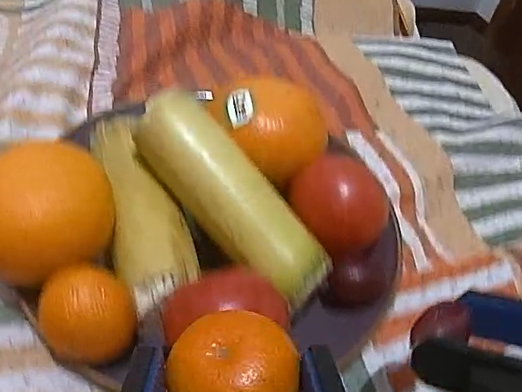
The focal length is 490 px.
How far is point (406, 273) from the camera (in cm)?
24.9
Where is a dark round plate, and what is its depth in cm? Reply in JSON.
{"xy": [343, 331], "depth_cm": 20.8}
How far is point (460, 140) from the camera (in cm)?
32.3
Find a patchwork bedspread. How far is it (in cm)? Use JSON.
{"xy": [94, 1], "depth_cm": 34.7}
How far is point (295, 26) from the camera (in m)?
0.44
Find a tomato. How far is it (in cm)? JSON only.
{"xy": [232, 287], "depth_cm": 17.6}
